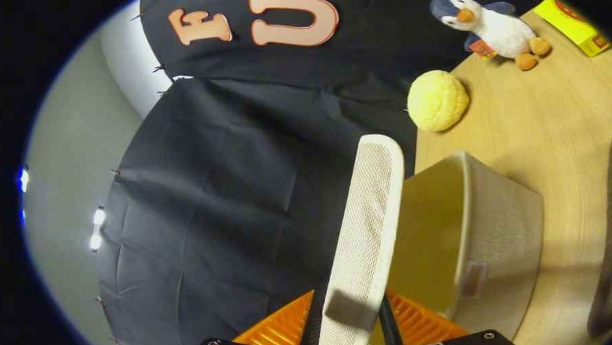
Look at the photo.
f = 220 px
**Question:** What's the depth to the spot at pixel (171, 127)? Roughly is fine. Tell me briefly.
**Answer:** 1.02 m or so.

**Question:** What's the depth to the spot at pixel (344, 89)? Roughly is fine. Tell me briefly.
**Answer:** 0.98 m or so.

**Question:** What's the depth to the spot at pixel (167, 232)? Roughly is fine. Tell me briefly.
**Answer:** 0.83 m or so.

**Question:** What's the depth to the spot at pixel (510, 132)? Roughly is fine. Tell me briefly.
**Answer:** 0.23 m or so.

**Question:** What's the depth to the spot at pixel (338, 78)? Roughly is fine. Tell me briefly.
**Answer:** 0.95 m or so.

